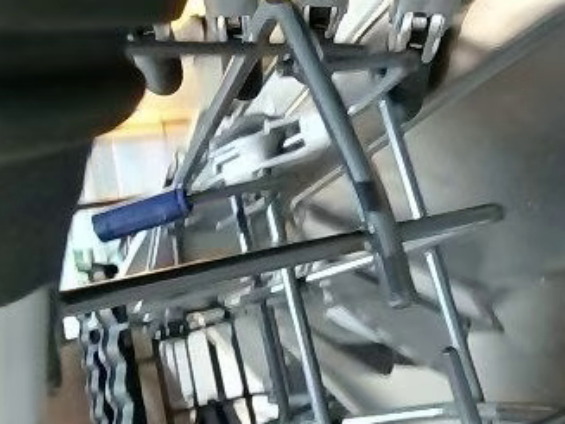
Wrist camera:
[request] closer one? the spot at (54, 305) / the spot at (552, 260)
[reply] spot at (54, 305)
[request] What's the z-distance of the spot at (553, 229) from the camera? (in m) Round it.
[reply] 0.18
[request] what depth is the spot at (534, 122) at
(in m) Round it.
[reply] 0.17
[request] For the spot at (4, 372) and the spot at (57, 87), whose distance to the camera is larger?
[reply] spot at (4, 372)
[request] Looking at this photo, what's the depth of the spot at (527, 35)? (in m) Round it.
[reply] 0.17
